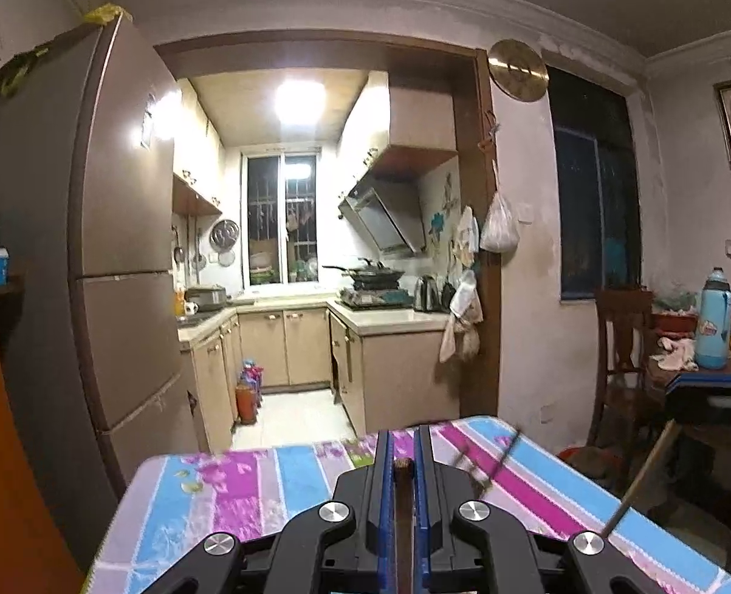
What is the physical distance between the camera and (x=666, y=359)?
0.976 metres

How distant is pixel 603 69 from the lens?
162.9 cm

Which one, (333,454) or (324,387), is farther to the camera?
(324,387)

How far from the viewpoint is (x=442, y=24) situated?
4.688ft

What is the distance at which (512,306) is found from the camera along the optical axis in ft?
5.168

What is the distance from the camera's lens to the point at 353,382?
2.056 metres

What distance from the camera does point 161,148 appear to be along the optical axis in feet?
3.413

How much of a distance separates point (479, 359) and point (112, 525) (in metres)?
1.597

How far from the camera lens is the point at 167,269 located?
3.767 ft

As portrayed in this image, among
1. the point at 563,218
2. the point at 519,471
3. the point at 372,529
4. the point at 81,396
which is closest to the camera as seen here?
the point at 372,529

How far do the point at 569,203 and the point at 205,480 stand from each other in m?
1.930

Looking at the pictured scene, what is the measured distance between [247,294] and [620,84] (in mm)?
3525

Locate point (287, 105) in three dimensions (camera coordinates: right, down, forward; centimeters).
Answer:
(-62.0, -148.1, 258.5)

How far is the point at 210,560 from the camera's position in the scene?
2.34 inches

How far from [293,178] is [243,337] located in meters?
1.649

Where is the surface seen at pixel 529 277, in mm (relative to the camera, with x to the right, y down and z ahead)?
(743, -100, 1593)

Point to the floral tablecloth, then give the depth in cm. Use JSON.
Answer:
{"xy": [208, 509], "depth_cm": 47.4}
